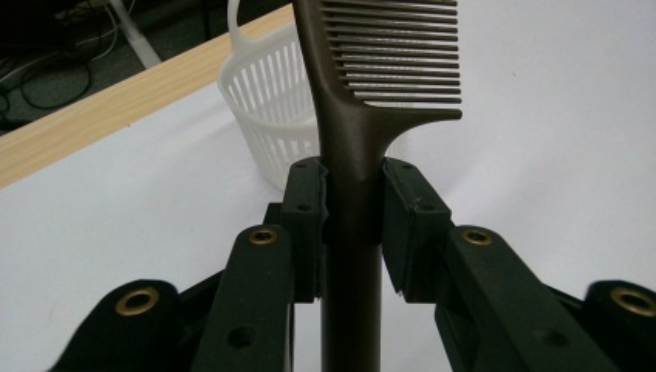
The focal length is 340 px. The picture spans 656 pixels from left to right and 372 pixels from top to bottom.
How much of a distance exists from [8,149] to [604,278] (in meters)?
0.512

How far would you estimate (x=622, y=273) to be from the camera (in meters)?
0.215

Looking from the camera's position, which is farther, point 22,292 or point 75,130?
point 75,130

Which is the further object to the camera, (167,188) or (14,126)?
(14,126)

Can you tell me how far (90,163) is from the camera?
0.286m

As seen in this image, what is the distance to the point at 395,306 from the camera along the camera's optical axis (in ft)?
0.687

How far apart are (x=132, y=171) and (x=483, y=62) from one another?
0.340 metres

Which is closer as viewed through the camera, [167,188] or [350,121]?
[350,121]

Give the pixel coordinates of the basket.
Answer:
[271, 117]

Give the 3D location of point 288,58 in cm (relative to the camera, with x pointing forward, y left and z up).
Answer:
(23.4, 2.8, 8.9)

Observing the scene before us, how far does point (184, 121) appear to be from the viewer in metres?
0.307

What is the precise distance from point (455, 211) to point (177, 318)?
0.218 meters

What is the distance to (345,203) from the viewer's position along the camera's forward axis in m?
0.097

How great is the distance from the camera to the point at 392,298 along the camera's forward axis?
212 mm

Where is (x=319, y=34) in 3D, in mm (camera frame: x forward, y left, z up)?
(96, 2, 43)

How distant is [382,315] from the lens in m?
0.207

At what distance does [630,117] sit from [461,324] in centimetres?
33.0

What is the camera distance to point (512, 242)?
229 millimetres
